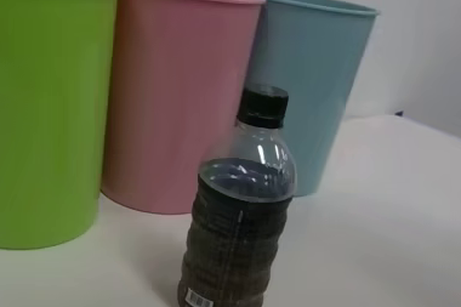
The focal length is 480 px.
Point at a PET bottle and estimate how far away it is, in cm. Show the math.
Location: (234, 225)
Opposite edges: (195, 195), (285, 222)
Span in the image = √((285 − 195)² + (222 − 195)²) = 94 px
Real span ≈ 6.6 cm
Depth = focal length × real span ÷ span in the image = 480 × 6.6 ÷ 94 = 33.7 cm
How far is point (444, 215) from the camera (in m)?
0.61
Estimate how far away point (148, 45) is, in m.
0.43
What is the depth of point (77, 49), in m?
0.36
